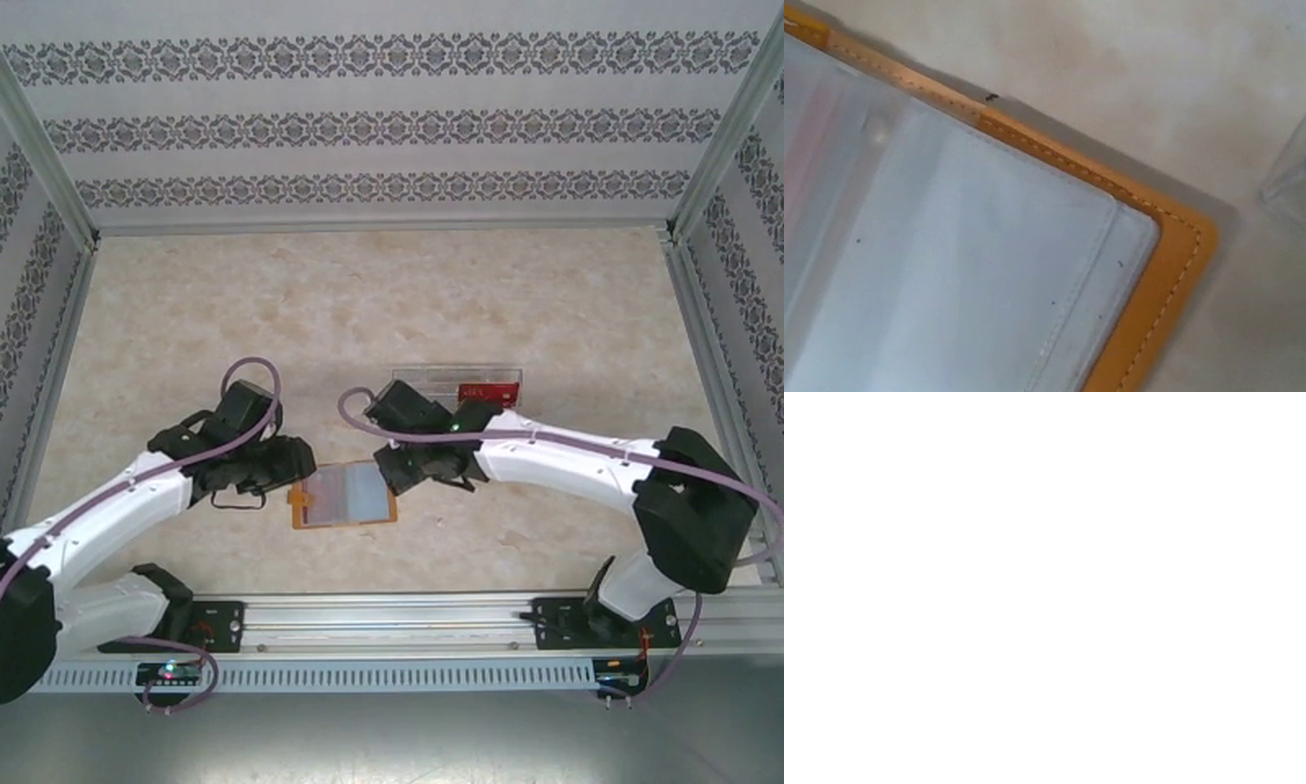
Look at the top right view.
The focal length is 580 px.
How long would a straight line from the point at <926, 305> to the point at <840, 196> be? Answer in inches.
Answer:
1.2 in
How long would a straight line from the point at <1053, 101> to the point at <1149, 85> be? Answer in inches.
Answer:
0.8 in
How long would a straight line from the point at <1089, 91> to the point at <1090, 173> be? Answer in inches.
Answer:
0.8 in
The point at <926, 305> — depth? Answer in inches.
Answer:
5.0 in
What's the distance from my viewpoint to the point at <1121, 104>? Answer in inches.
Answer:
5.1 in
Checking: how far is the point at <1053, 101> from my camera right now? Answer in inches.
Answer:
5.2 in
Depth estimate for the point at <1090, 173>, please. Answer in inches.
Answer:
4.9 in
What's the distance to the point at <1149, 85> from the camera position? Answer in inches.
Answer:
5.1 in
